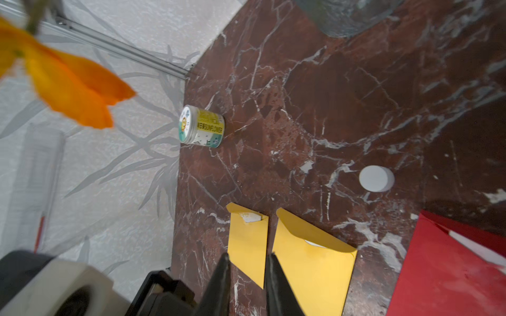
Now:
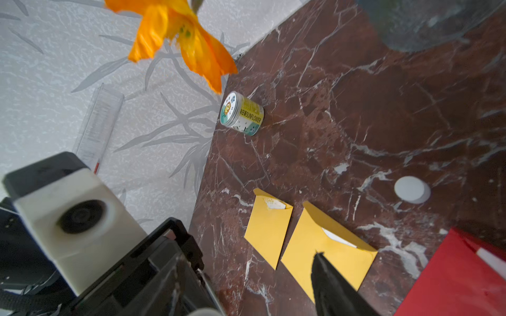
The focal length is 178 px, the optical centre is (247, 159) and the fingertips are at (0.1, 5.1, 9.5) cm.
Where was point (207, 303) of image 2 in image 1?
out of view
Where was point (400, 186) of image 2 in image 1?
[364, 177]
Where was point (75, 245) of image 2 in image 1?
out of view
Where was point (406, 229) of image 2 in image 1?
[379, 220]
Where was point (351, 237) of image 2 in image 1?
[329, 239]
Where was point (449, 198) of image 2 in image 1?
[413, 179]
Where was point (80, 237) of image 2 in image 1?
out of view
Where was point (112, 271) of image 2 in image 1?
out of view
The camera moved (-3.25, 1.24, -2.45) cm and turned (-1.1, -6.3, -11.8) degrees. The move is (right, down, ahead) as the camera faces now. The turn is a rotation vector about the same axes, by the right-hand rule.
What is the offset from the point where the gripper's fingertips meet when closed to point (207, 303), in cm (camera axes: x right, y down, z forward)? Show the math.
Match in image 1: out of view, so can't triangulate
Depth ≈ 10.2 cm
Right of the camera ≈ -2.3 cm
Down from the camera ≈ 7.7 cm
From the fingertips = (right, down, depth) − fingertips = (-2.3, 7.7, 10.2) − (0.1, 5.1, 9.5) = (-2.4, 2.6, 0.7) cm
Is that point where the fingertips would close? no
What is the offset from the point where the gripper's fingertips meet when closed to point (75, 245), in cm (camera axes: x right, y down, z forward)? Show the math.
Match in image 1: out of view, so can't triangulate
Depth ≈ 9.2 cm
Right of the camera ≈ -8.9 cm
Down from the camera ≈ 4.2 cm
From the fingertips = (right, down, depth) − fingertips = (-8.9, 4.2, 9.2) − (0.1, 5.1, 9.5) = (-9.0, -0.9, -0.3) cm
Is that point where the fingertips would close? no
